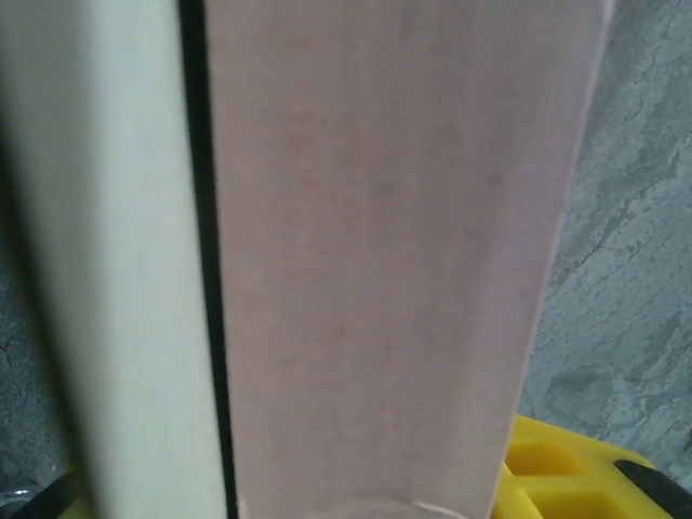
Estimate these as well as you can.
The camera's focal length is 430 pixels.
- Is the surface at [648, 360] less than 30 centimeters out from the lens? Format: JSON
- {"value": true}
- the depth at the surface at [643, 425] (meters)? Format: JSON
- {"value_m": 0.196}
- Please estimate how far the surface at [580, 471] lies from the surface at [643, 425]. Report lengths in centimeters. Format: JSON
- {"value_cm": 17.7}
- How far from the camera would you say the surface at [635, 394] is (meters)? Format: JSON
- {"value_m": 0.190}
